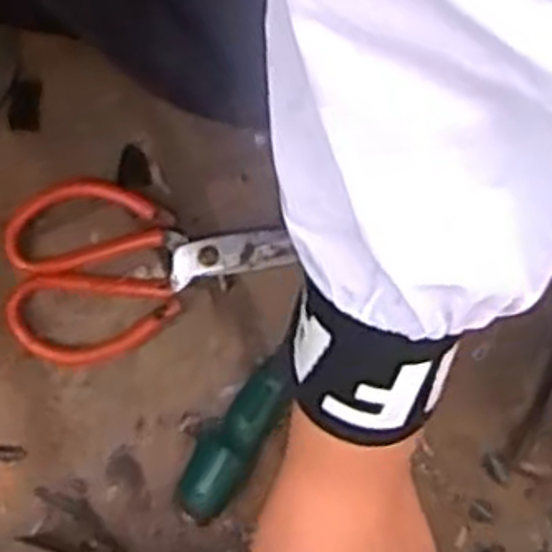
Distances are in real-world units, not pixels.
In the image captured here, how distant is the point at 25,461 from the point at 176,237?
5.95 inches

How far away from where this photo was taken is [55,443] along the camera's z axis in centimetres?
58.3

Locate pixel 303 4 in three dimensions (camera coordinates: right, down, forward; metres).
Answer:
(0.007, -0.074, 0.277)

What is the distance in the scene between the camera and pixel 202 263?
1.956ft

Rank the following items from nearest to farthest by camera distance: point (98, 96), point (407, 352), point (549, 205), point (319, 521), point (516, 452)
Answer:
point (549, 205), point (407, 352), point (319, 521), point (516, 452), point (98, 96)

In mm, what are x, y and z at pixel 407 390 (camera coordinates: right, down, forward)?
(46, 40, 365)

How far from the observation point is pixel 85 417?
58.7 centimetres

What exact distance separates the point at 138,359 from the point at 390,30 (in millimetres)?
359

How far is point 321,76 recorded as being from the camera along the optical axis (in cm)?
28.6

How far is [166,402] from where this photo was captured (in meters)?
0.585

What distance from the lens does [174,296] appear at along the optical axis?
1.961 ft

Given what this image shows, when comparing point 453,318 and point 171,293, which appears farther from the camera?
point 171,293

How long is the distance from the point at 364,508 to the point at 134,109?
1.044 feet

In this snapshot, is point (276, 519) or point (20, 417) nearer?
point (276, 519)

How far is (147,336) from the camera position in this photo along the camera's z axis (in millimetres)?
593

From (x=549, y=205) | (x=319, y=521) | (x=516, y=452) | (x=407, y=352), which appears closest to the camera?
(x=549, y=205)

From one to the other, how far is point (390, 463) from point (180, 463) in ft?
0.638

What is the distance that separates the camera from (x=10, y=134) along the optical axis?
2.055 ft

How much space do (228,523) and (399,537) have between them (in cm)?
17.8

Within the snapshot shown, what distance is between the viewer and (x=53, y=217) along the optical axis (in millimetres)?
614

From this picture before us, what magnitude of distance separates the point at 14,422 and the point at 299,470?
23.9 centimetres

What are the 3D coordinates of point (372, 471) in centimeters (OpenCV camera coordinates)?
(3.7, 7.5, 40.6)

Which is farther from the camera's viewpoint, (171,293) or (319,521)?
(171,293)
